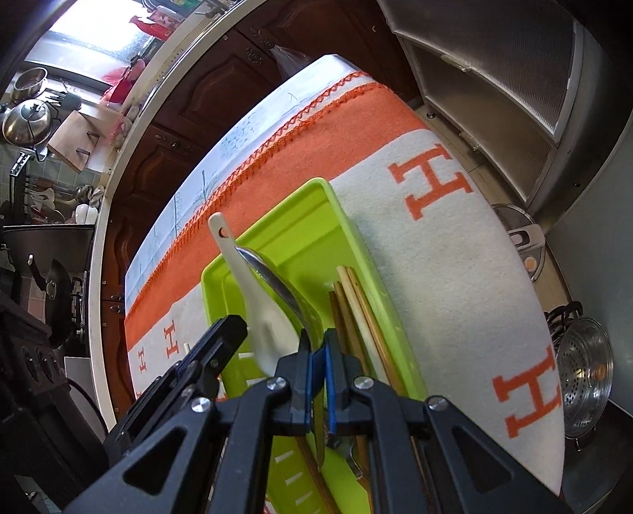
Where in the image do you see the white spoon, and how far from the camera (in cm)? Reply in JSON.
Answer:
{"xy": [257, 300], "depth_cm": 14.8}

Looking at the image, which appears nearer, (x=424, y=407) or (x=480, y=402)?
(x=424, y=407)

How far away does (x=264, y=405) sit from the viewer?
67 millimetres

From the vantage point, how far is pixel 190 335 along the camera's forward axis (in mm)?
250

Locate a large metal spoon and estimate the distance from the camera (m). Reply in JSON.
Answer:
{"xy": [281, 285], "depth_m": 0.125}

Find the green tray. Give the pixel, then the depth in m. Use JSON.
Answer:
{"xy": [285, 222], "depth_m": 0.146}

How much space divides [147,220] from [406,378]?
0.991 meters

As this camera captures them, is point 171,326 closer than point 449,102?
Yes

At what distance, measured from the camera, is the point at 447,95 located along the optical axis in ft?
1.721

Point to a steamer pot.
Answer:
(585, 368)

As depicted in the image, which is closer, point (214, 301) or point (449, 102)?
point (214, 301)

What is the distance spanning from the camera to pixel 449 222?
0.125 metres

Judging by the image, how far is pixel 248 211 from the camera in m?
0.221

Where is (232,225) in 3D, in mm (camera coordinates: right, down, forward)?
(-85, -48, 231)

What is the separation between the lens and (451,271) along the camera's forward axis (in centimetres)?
12.2

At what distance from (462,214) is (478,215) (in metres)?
0.010

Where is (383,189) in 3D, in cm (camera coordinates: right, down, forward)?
(4.4, -5.5, 15.0)

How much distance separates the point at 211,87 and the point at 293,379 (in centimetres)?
76.0

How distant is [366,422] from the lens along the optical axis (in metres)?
0.065

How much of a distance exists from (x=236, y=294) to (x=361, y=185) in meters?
0.122

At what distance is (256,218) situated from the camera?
21.3 cm
